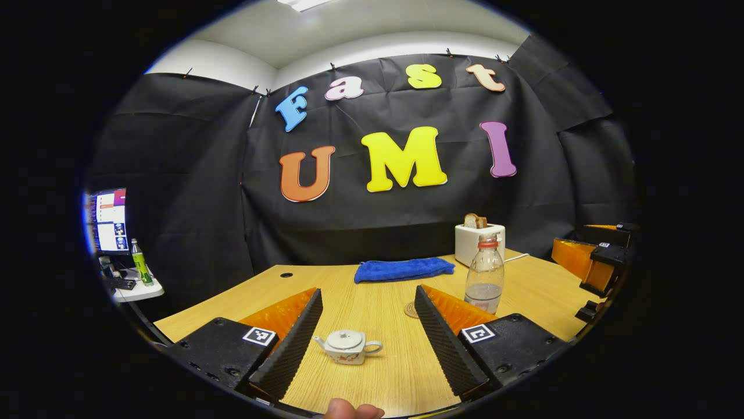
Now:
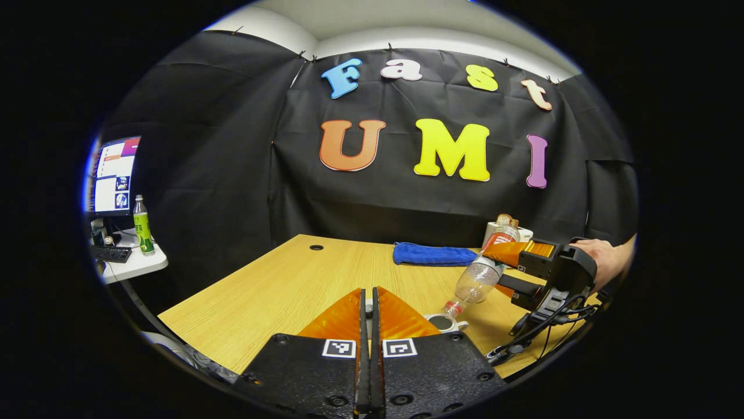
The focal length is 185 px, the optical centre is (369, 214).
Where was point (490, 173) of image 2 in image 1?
[447, 174]
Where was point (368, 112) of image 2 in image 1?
[319, 139]
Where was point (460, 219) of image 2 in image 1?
[426, 228]
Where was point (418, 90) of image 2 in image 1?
[361, 106]
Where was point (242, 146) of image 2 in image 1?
[214, 191]
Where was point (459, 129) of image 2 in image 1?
[405, 136]
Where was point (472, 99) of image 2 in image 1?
[416, 102]
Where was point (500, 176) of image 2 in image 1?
[459, 174]
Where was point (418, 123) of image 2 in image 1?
[364, 140]
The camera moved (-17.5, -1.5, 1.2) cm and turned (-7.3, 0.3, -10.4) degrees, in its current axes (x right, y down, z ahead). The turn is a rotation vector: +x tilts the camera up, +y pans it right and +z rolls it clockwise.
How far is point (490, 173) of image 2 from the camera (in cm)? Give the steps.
In image 1: (447, 174)
Lens distortion: too large to triangulate
Depth ≈ 68.2 cm
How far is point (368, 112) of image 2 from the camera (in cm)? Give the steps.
In image 1: (319, 139)
Lens distortion: too large to triangulate
Depth ≈ 80.4 cm
